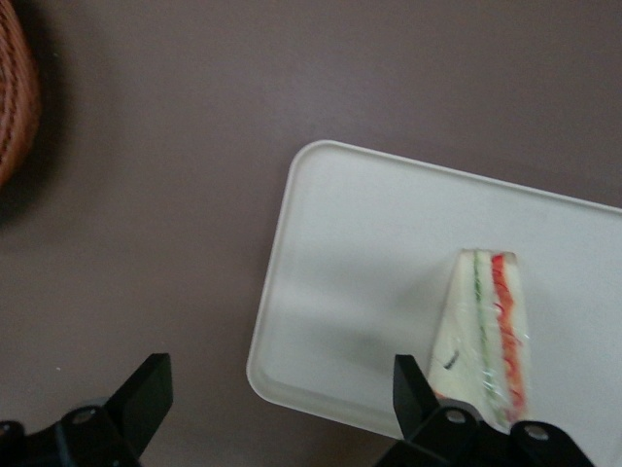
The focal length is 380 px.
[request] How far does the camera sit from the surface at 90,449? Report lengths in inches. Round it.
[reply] approximately 3 inches
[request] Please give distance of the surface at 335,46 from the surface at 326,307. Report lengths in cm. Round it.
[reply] approximately 24 centimeters
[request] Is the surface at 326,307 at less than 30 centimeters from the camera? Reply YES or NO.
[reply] NO
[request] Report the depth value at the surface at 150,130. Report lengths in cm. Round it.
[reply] approximately 37 centimeters
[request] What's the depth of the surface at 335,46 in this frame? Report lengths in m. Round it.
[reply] approximately 0.34 meters
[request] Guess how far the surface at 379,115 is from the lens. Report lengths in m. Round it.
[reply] approximately 0.34 meters
